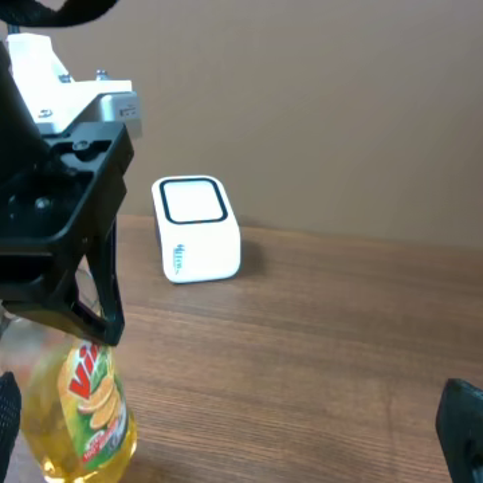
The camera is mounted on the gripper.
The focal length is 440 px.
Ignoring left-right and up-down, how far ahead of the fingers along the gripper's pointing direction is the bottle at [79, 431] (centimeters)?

7.8cm more.

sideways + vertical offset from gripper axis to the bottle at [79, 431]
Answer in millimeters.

Move the gripper 72mm left and 98mm down.

